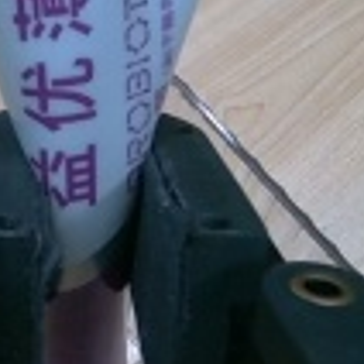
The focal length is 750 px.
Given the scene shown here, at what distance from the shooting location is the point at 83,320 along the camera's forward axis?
0.323ft

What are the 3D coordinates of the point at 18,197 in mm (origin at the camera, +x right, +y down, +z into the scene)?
(-18, 2, 82)

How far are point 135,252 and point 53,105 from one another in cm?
2.6

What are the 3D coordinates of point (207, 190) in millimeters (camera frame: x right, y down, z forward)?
(3, 1, 88)

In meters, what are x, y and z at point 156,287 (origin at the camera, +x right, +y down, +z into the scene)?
(-0.003, 0.012, 0.090)

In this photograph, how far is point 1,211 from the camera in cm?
8.0

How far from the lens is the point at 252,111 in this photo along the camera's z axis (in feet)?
0.911

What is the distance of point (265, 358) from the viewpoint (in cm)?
7.6

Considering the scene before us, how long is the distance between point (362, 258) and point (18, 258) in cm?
18.9

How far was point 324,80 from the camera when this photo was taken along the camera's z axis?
11.35 inches

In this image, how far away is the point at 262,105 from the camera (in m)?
0.280

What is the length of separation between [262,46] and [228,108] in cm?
3.3

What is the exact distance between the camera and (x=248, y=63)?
289 millimetres

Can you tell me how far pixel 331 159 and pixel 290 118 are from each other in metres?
0.020

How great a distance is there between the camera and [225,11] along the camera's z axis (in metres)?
0.302

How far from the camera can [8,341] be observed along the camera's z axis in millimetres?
79
